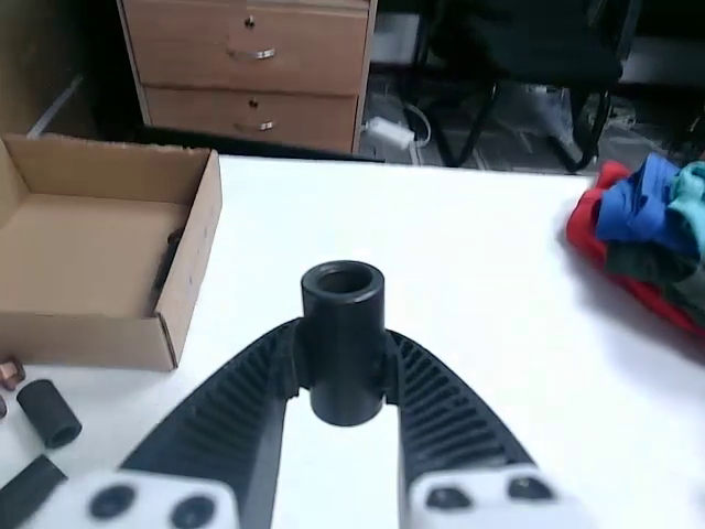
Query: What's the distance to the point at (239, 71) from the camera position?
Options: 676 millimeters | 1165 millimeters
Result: 1165 millimeters
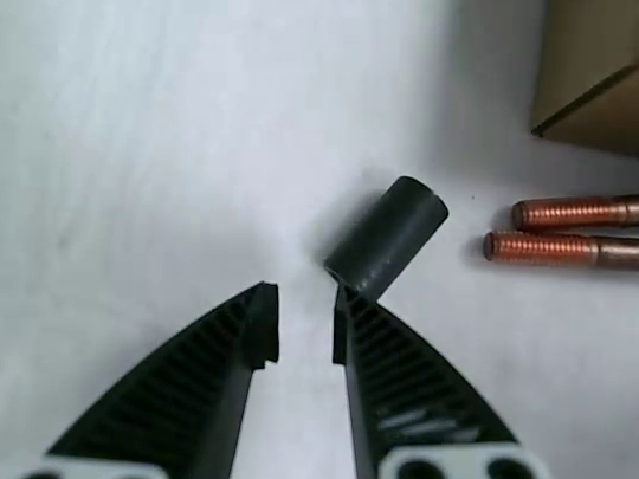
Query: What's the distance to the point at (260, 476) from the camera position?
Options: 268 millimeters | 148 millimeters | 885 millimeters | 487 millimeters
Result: 148 millimeters
